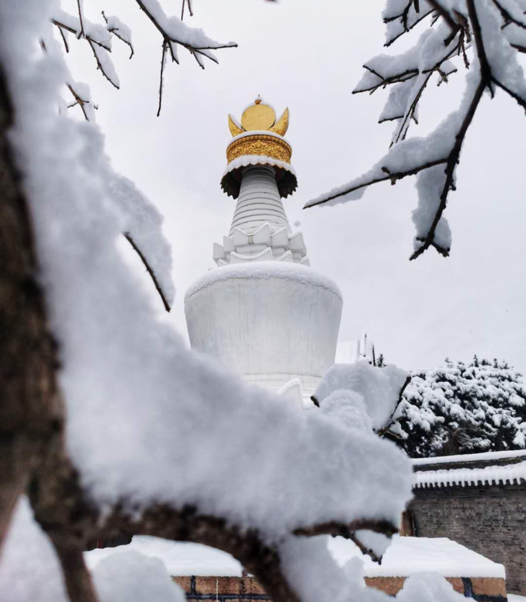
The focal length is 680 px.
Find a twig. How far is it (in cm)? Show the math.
Position in the image: (451, 175)
Opposite edges: (418, 256), (481, 79)
Span in the image = √((481 - 418)² + (256 - 79)²) = 188 px
Actual span ≈ 28.4 cm
Distance from the camera = focal length · actual span / span in the image = 680 · 28.4 / 188 = 102.7 cm
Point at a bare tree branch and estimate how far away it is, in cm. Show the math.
Position in the image: (381, 179)
Opposite edges: (305, 206), (446, 158)
Span in the image = √((446 - 305)² + (206 - 158)²) = 149 px
Actual span ≈ 22.7 cm
Distance from the camera = focal length · actual span / span in the image = 680 · 22.7 / 149 = 103.6 cm
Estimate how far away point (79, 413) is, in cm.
78.8
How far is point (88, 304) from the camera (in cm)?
78.9
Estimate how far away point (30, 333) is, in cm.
77.2
